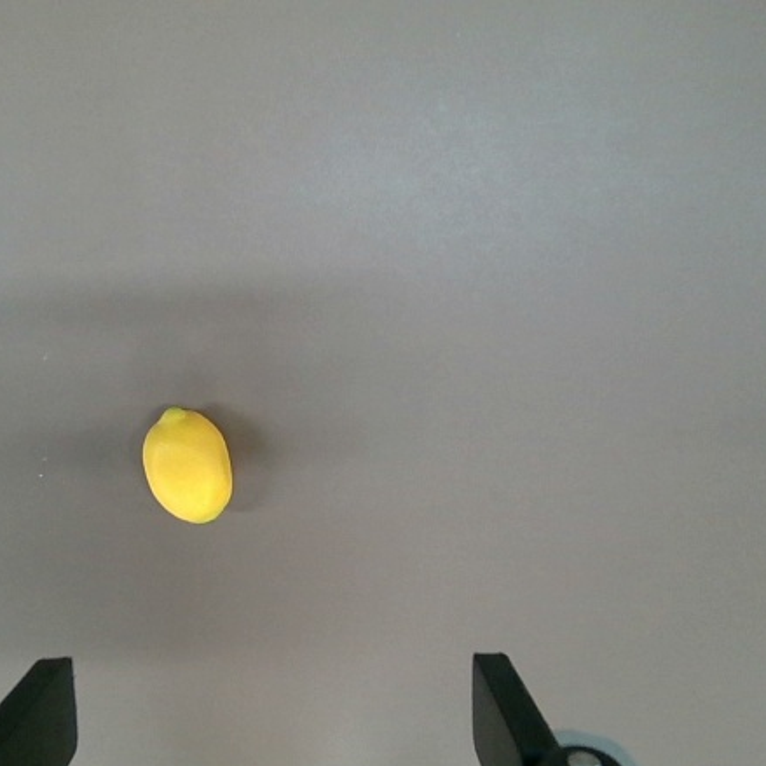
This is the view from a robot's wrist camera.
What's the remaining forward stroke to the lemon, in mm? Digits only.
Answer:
330
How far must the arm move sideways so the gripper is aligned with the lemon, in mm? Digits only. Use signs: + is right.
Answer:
-81
